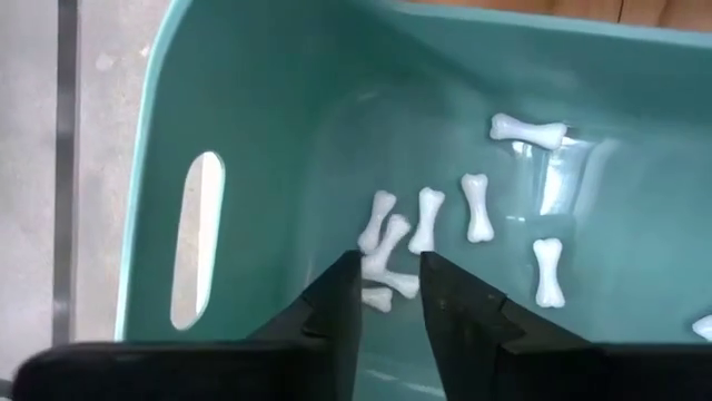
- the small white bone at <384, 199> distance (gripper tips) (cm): 3.6
